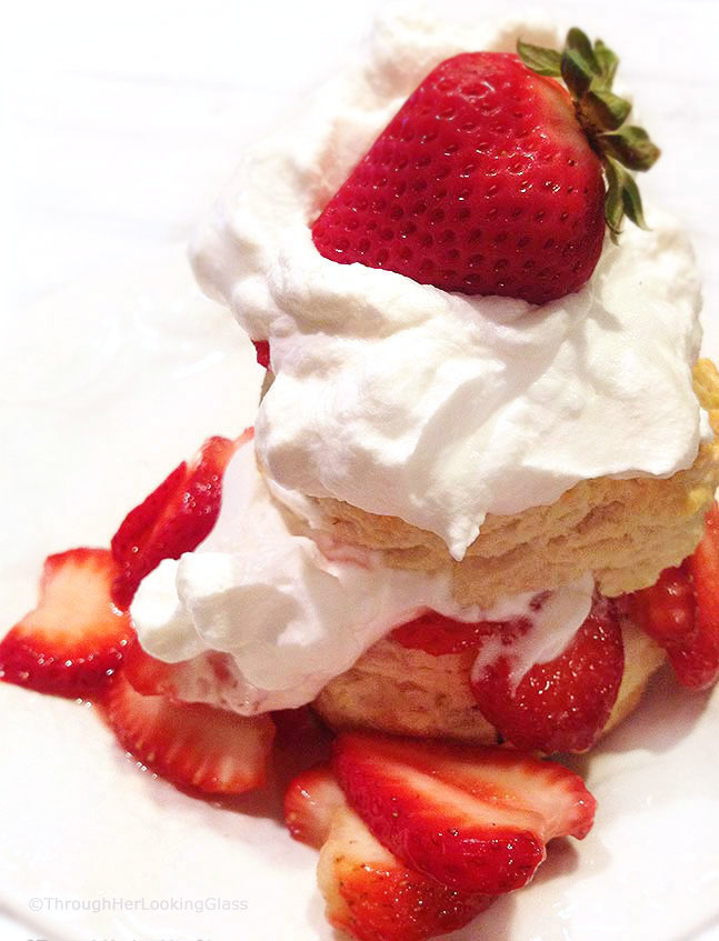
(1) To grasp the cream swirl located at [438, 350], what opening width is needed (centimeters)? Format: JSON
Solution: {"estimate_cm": 7.5}
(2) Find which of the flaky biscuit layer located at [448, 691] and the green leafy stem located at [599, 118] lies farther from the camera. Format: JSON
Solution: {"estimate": "flaky biscuit layer"}
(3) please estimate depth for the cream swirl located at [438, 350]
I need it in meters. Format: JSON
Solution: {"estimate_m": 0.257}
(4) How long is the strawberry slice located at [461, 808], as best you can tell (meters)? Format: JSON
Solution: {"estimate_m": 0.040}
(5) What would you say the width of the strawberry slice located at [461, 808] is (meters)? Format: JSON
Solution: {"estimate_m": 0.022}
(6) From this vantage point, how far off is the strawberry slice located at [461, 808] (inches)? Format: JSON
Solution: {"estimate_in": 11.0}
